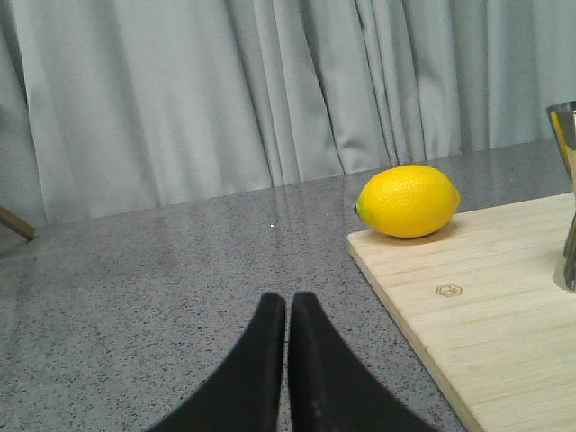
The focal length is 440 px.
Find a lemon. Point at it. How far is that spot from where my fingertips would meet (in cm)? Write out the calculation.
Where the fingertips would meet: pixel (287, 323), depth ≈ 11.6 cm
Lemon: pixel (409, 200), depth ≈ 37.3 cm
Ahead = object depth - fingertip depth = 37.3 - 11.6 = 25.7 cm
Right of the fingertips ≈ 10.2 cm
Down from the fingertips ≈ -3.1 cm
Distance = sqrt(ahead^2 + right^2 + down^2) = sqrt(25.7^2 + 10.2^2 + (-3.1)^2) = 27.8 cm
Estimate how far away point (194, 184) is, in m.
0.75
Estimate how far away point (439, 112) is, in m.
0.74
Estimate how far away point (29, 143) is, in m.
0.69
